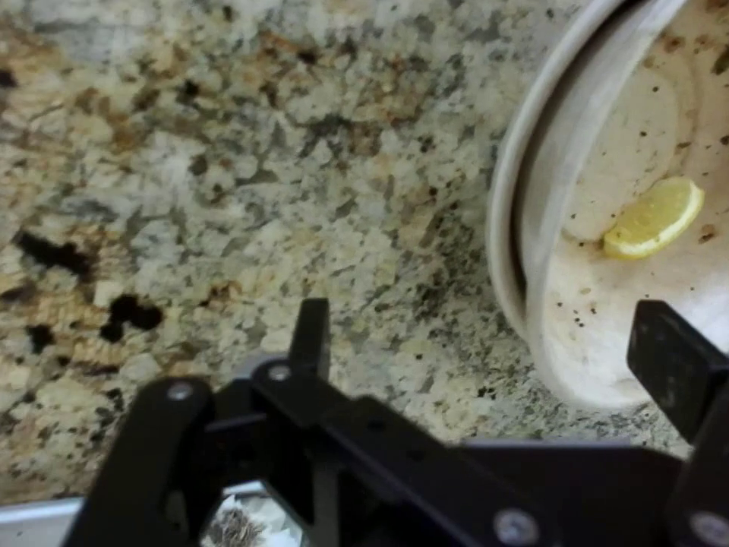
1. Does the lemon wedge have a width larger than 1cm? Write 1 for yes and 0 for no.
1
2. The lemon wedge — depth? (in centimetres)
Around 28cm.
